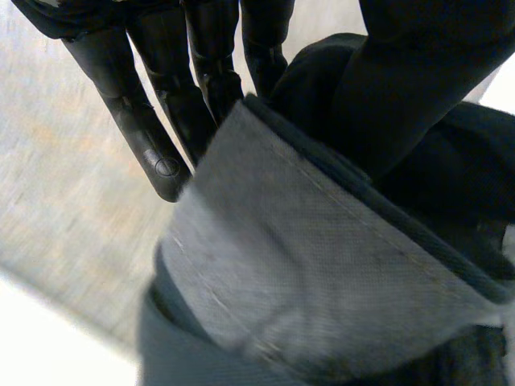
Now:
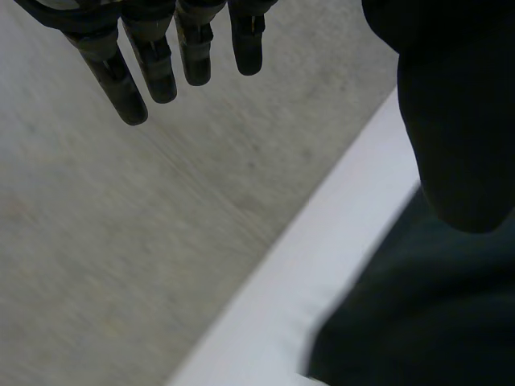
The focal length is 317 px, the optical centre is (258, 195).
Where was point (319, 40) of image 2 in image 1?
out of view
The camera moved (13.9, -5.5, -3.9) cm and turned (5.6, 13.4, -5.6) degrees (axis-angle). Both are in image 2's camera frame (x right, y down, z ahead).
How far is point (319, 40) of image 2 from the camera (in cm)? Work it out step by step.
Same point in image 1: out of view, so can't triangulate
Depth ≈ 76.6 cm
